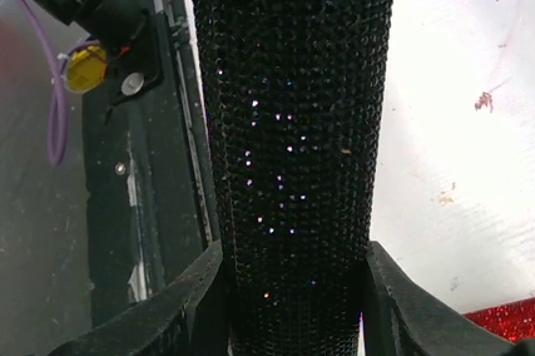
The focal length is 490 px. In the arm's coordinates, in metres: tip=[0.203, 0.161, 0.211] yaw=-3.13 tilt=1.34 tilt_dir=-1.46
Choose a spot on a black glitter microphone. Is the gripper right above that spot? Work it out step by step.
Black glitter microphone: at (292, 60)
Going straight down, the gripper lands at: (299, 254)
Error right in the picture ≈ 0.029 m
Error up in the picture ≈ 0.013 m
Picture right, in the arm's axes = (cos(yaw), sin(yaw)) = (cos(-3.13), sin(-3.13)) = (-1.000, -0.012)
Picture up, in the arm's axes = (-sin(yaw), cos(yaw)) = (0.012, -1.000)
Move = error right × picture right + error up × picture up = 0.029 × (-1.000, -0.012) + 0.013 × (0.012, -1.000) = (-0.029, -0.013) m
Goal = tip + move = (0.203, 0.161) + (-0.029, -0.013) = (0.174, 0.148) m
Distance to move = √((-0.029)² + (-0.013)²) = 0.032 m
Lined up (within 0.02 m)? 0.032 ≥ 0.02, so no
